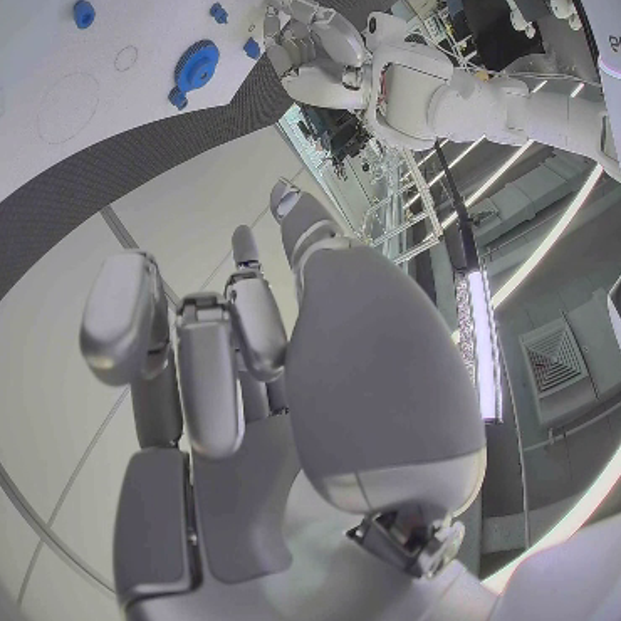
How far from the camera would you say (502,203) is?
2794 millimetres

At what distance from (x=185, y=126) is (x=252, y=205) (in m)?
0.96

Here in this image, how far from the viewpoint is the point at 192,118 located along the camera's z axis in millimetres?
296

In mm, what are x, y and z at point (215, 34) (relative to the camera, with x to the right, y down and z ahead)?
(-113, -255, 169)

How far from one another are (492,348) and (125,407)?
1441mm

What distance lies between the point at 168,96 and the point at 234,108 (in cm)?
22.5

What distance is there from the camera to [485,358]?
0.51 meters

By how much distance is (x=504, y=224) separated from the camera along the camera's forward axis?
108.95 inches

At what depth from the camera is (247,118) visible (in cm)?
48.9

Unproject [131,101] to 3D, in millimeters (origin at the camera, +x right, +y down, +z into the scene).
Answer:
(-198, -177, 156)

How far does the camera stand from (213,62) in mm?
194

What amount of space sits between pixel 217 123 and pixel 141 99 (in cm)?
25.1

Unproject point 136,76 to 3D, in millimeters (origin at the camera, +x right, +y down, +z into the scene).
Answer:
(-177, -182, 135)

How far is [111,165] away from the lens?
0.21 m

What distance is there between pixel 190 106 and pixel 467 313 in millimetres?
776

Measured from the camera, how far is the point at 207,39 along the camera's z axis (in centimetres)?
16.7

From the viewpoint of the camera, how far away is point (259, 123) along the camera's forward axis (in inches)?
23.23
